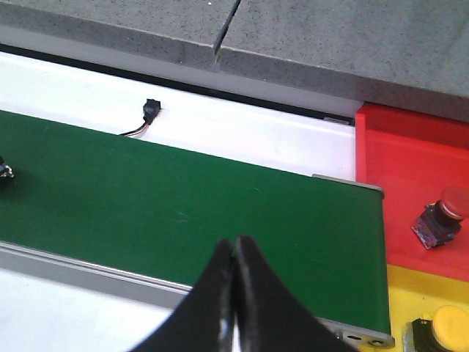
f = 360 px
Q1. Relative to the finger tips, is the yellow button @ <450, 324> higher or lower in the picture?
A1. lower

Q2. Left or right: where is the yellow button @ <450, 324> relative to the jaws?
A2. right

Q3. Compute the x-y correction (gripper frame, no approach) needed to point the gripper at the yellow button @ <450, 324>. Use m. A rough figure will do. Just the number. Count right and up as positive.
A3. 0.18, -0.16

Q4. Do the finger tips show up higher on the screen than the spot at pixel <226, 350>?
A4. yes

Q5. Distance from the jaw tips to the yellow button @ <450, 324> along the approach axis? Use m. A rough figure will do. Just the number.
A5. 0.14

